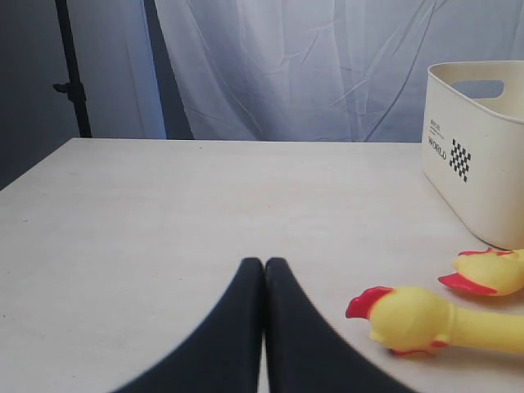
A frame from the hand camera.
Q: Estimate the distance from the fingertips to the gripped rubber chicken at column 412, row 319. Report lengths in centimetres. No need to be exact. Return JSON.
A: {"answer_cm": 22}
